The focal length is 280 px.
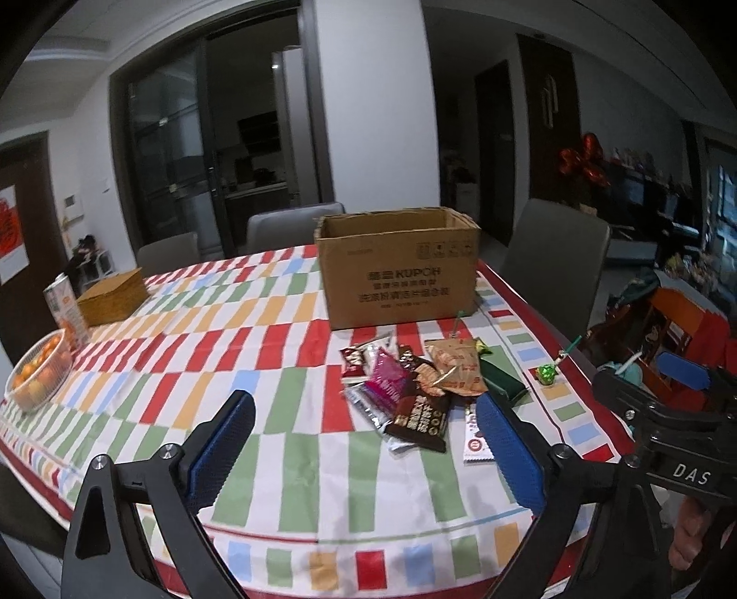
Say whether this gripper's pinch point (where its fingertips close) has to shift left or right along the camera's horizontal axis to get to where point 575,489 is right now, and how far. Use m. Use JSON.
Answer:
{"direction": "right", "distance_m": 0.055}

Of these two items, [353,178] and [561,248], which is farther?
[353,178]

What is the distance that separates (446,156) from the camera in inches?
138.08

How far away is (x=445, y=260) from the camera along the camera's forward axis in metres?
0.379

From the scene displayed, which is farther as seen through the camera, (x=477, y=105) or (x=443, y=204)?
(x=443, y=204)

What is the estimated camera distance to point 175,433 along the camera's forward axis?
0.272m

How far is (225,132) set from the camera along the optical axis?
284.0 centimetres

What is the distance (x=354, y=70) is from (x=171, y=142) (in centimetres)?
124.0

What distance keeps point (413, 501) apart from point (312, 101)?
5.389 ft

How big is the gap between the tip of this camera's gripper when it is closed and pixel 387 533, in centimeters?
15.0

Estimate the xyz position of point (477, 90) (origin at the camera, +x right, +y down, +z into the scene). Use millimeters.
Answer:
(1399, -2776, 2492)

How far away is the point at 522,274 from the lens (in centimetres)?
84.4

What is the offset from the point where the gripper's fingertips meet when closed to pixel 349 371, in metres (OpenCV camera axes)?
(-0.018, 0.035, 0.205)

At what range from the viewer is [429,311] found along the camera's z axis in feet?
1.405

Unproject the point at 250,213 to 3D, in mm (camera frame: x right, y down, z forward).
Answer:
(-1484, -1298, 3305)

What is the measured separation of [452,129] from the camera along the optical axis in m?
3.385

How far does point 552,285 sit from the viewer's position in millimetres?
721

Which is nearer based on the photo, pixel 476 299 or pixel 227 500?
pixel 227 500

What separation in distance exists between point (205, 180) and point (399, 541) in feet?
6.377

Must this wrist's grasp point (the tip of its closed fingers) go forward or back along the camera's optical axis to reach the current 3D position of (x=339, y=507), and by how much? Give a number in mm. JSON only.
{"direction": "forward", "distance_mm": 72}

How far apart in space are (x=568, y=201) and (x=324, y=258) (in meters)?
2.841

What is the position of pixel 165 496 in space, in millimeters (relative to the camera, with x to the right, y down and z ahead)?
(-49, 45, 46)

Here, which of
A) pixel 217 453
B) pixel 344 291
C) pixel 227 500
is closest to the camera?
pixel 217 453

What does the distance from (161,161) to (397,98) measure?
155.6cm

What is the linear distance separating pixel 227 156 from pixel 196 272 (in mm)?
3381

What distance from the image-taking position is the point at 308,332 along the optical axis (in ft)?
1.455

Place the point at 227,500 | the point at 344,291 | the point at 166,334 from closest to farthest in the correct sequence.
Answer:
the point at 227,500 → the point at 344,291 → the point at 166,334
